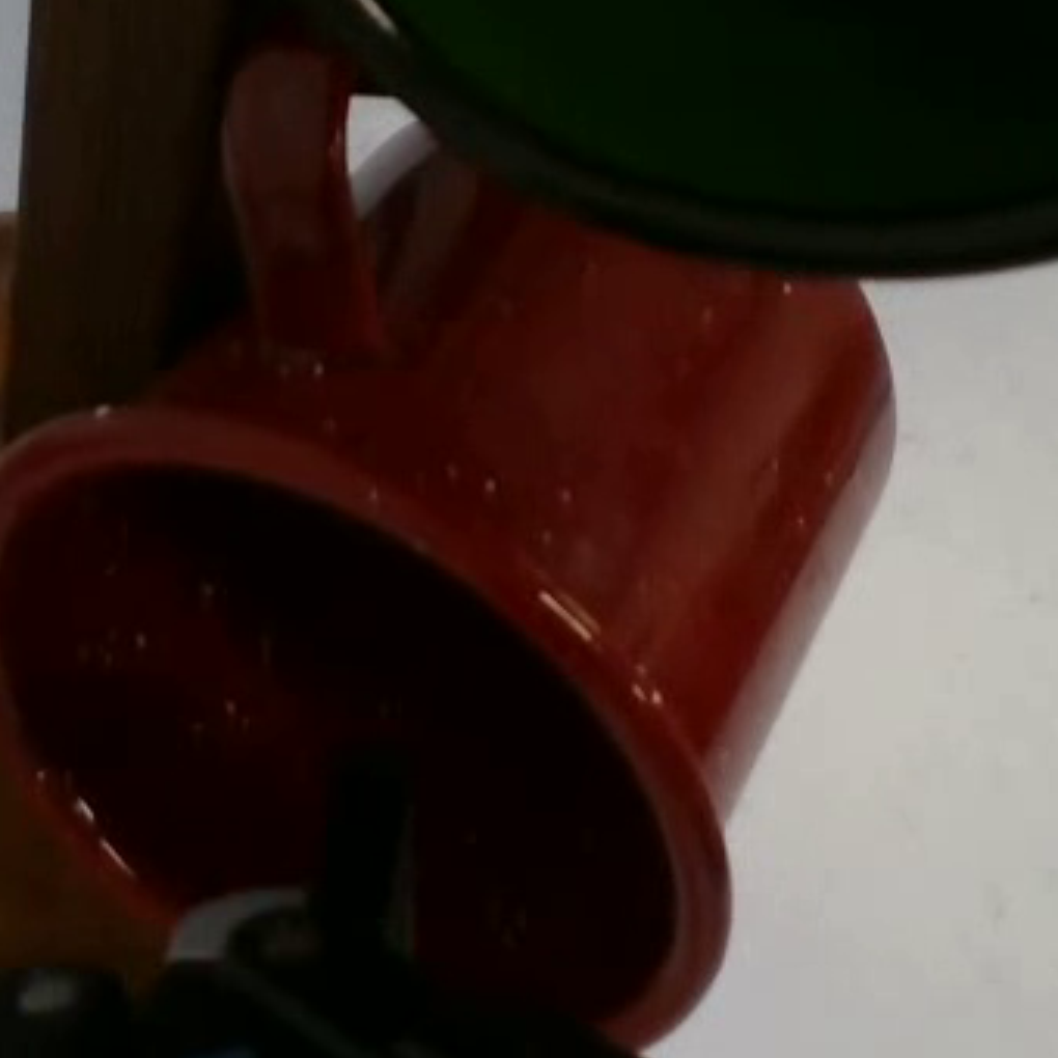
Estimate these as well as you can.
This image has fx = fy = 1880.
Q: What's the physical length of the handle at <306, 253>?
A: 3.3 cm
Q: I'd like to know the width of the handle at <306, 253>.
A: 1.2 cm
